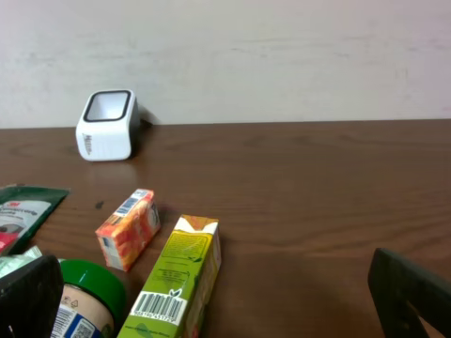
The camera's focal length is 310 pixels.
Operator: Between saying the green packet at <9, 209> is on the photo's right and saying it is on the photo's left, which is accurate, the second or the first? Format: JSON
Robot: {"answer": "the second"}
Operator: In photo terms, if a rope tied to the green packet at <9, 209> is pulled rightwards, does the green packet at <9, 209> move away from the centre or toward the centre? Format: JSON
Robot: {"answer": "toward the centre"}
